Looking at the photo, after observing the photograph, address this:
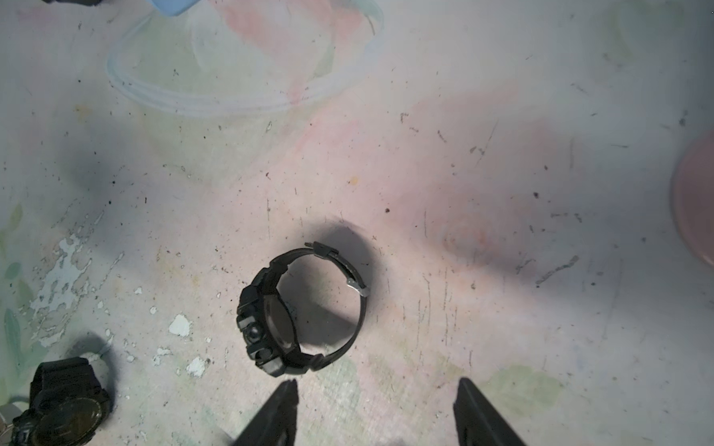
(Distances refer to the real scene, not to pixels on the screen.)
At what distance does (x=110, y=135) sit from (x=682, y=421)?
1.569 ft

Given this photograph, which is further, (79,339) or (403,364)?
(79,339)

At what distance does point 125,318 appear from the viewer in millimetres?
252

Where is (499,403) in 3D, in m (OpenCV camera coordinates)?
(0.091, 0.107, 0.162)

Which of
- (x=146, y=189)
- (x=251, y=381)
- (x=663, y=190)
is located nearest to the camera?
(x=663, y=190)

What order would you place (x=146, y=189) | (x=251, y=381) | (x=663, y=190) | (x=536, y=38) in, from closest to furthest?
(x=663, y=190) < (x=536, y=38) < (x=251, y=381) < (x=146, y=189)

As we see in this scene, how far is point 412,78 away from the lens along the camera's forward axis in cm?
19.9

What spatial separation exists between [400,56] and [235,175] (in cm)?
15.7

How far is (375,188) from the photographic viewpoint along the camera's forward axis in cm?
19.8

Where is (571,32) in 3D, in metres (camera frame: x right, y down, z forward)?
(0.138, -0.114, 0.173)

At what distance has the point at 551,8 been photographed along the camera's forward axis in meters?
0.178

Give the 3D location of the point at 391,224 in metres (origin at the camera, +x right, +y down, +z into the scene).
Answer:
(0.025, 0.001, 0.192)

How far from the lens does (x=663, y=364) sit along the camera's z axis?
0.463 feet

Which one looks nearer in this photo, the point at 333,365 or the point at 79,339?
the point at 333,365

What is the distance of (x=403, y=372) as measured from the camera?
18.0 cm

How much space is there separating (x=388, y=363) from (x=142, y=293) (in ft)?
0.747

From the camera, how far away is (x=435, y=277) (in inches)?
7.09

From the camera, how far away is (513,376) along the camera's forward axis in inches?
6.34

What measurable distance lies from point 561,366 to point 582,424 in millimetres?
33

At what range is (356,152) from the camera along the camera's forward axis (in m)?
0.205

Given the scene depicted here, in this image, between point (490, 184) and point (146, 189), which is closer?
point (490, 184)

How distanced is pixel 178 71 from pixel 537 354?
356mm

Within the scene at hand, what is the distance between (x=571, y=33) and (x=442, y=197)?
0.414ft
